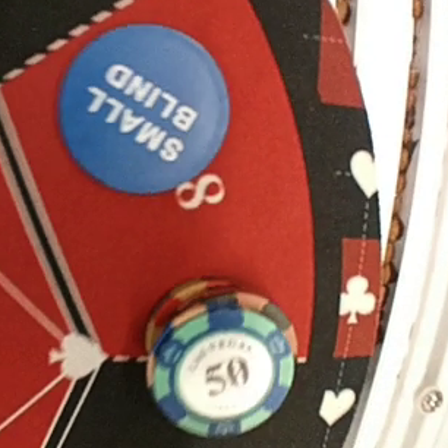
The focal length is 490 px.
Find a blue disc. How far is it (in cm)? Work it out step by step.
Pixel: (144, 104)
Opposite edges: (60, 109), (229, 109)
Apparent size = 229 - 60 = 169 px
Actual size: about 4.8 cm
Depth = focal length * actual size / apparent size = 490 * 4.8 / 169 = 13.9 cm
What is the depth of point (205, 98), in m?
0.135
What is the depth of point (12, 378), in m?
0.153
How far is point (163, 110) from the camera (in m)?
0.135
